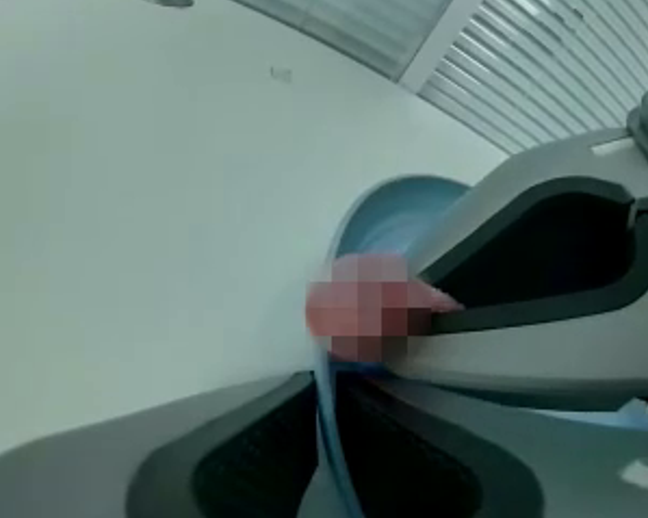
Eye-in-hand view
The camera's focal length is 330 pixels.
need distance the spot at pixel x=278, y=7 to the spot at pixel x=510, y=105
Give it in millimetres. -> 357 millimetres.
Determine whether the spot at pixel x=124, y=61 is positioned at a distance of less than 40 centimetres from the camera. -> Yes.
